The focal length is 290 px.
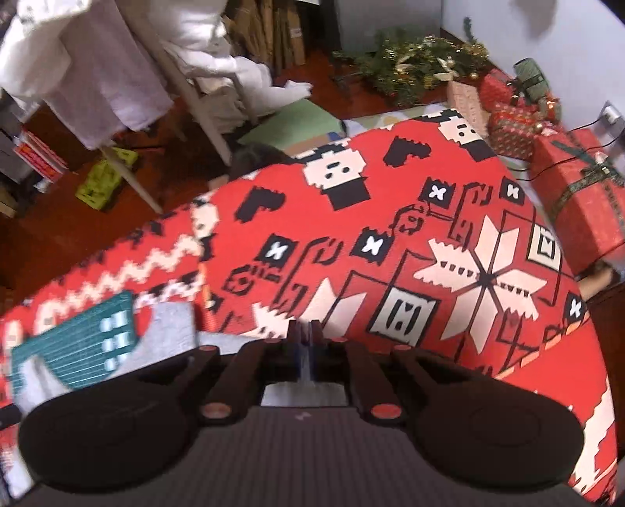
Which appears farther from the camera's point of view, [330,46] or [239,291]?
[330,46]

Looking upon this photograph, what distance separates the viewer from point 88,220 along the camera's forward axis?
3.405 ft

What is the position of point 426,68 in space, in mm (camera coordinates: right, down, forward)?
(484, -729, 872)

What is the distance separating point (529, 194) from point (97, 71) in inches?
45.10

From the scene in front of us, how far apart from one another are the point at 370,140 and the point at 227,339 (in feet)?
0.641

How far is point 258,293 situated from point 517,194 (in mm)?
217

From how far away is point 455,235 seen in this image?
0.601 ft

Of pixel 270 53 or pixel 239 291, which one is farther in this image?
pixel 270 53

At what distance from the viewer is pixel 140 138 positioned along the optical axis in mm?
1174

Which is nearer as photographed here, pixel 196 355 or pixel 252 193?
pixel 196 355

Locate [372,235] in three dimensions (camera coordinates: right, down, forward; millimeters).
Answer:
(50, -14, 197)

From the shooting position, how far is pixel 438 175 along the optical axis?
0.204m

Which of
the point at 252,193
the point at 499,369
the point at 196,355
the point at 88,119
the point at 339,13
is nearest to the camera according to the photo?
the point at 196,355

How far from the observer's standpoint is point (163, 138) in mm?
1118

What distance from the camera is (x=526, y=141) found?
0.628 metres

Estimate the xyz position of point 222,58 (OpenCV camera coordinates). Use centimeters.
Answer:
(-16.5, -41.5, 48.9)

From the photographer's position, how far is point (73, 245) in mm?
1009

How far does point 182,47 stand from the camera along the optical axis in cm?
42.9

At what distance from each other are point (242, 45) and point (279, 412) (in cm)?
136.0

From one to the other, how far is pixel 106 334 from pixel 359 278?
22.5cm

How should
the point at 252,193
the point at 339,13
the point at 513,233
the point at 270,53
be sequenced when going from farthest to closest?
1. the point at 270,53
2. the point at 339,13
3. the point at 252,193
4. the point at 513,233

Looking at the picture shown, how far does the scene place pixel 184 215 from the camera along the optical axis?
243 mm

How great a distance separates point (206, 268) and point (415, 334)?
0.158m
